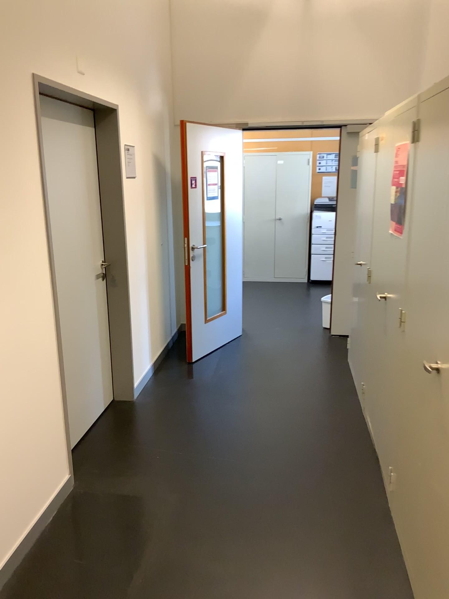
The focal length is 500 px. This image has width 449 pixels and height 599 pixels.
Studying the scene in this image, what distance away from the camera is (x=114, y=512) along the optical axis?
241cm

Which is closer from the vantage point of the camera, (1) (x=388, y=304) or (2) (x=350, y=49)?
(1) (x=388, y=304)

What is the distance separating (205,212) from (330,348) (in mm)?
1712

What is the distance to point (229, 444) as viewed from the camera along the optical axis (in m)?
3.01

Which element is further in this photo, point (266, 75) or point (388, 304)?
point (266, 75)

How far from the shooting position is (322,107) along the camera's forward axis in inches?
180

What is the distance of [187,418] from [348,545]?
4.69 ft

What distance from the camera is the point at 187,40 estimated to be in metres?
4.57

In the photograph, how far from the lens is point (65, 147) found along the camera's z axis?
279 cm

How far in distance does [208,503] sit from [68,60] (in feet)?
7.60

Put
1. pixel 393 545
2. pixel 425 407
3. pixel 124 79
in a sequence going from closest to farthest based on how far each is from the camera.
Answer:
pixel 425 407 < pixel 393 545 < pixel 124 79

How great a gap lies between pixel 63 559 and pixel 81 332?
1342 mm

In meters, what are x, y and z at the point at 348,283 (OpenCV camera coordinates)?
(1.18, -0.09, 4.68)

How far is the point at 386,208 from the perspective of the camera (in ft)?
8.40

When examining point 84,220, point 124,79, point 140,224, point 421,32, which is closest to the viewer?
point 84,220

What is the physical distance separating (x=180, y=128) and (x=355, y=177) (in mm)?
1663

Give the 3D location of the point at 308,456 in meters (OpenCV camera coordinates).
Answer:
(0.49, 0.94, 2.87)

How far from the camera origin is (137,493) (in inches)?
100

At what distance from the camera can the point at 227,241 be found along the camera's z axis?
4.71m

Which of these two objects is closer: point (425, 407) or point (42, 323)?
point (425, 407)

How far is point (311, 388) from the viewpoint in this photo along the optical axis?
3783 mm

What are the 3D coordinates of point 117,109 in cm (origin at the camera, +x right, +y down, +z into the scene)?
(-68, -116, 316)

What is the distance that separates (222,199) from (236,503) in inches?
112
